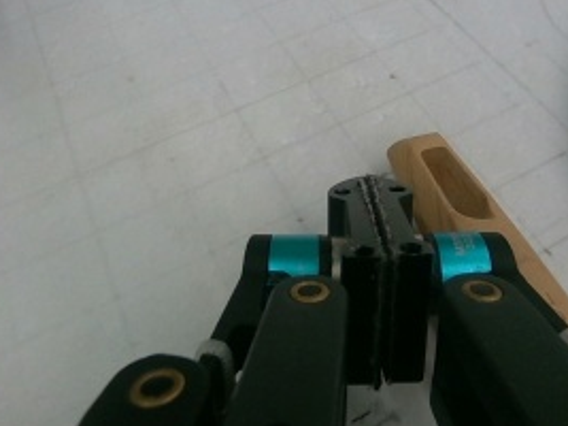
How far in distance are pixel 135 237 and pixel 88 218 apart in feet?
0.049

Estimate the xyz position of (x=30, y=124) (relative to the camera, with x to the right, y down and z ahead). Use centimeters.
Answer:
(-7.6, -2.7, 14.4)

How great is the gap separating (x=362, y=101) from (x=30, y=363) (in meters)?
0.107

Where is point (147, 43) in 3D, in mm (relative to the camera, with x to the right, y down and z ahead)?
(-45, -57, 157)

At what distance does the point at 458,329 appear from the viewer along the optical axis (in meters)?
0.063

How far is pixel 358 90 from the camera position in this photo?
0.447 ft

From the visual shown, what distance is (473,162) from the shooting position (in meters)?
0.119

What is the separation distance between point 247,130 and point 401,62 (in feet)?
0.171

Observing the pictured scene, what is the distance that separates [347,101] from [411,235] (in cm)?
6.8

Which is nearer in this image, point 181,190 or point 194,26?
point 181,190

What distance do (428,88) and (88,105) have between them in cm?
10.4

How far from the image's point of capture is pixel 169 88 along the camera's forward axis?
14.5 centimetres

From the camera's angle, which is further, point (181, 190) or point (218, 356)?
point (181, 190)

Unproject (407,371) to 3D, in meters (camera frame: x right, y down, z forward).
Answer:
(0.021, 0.027, 0.077)

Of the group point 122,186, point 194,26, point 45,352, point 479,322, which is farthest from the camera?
point 194,26

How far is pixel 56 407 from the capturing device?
0.336ft

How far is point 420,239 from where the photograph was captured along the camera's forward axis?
0.251 ft

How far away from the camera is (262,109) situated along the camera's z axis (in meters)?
0.137

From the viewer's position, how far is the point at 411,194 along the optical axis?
0.091 m

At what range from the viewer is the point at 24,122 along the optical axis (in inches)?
5.71

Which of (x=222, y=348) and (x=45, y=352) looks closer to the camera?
(x=222, y=348)

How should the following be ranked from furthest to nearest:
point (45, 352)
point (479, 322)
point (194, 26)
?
point (194, 26) > point (45, 352) > point (479, 322)

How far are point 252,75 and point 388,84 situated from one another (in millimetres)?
42
